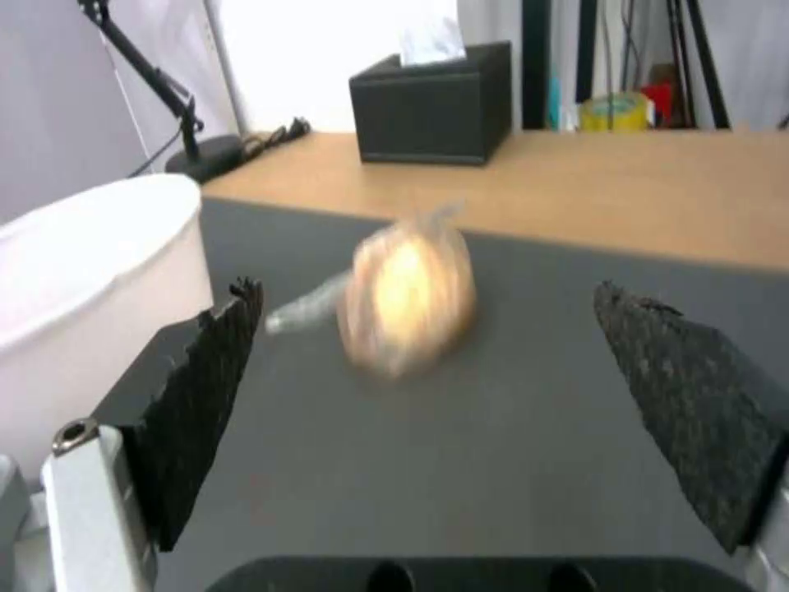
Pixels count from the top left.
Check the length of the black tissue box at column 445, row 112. around 23 cm
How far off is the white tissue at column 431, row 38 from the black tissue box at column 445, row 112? around 8 cm
